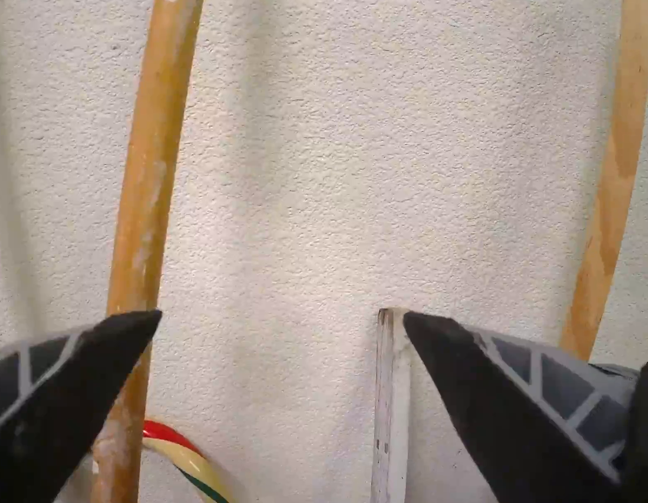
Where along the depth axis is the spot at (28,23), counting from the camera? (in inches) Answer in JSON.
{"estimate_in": 9.2}

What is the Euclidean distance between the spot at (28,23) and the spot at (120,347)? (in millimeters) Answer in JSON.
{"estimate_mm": 283}

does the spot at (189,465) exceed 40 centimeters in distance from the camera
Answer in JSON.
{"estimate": false}

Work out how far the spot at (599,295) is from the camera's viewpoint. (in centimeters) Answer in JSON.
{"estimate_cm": 23.5}

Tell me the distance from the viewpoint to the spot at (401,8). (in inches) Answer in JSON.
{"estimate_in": 10.2}

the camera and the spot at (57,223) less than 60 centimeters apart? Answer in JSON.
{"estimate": true}

